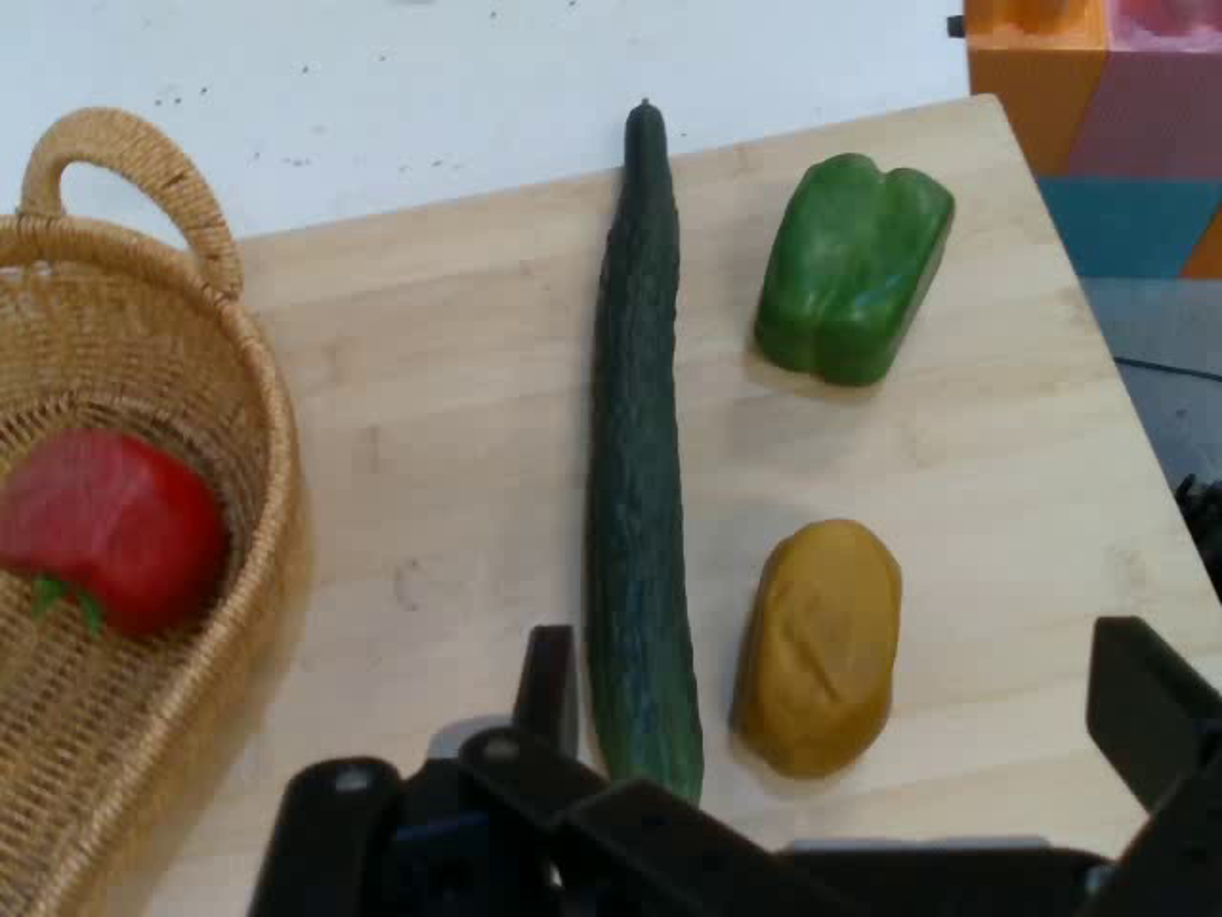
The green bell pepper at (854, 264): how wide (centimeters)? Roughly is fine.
6 centimeters.

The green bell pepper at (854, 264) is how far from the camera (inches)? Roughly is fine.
18 inches.

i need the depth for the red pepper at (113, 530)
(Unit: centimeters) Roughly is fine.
41 centimeters.

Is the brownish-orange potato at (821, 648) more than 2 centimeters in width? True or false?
True.

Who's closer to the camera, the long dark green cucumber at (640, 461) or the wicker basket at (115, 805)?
The wicker basket.

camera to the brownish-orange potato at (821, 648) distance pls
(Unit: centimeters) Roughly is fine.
39 centimeters.

